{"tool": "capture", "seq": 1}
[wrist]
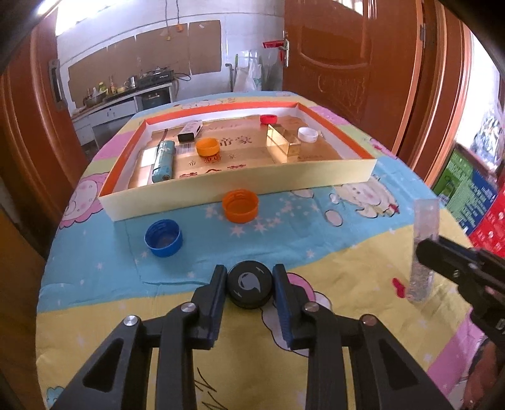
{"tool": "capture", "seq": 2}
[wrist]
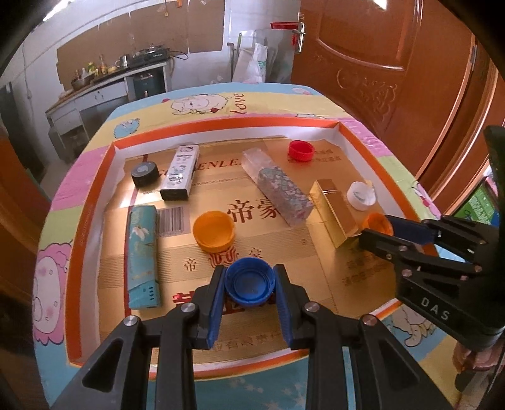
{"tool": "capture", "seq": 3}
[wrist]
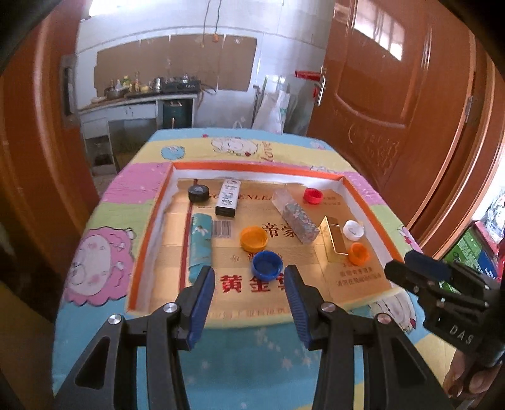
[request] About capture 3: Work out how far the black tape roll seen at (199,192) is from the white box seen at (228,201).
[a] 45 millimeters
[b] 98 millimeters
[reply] a
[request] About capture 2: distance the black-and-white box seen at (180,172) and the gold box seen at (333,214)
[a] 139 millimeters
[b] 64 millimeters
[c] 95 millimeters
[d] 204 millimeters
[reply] a
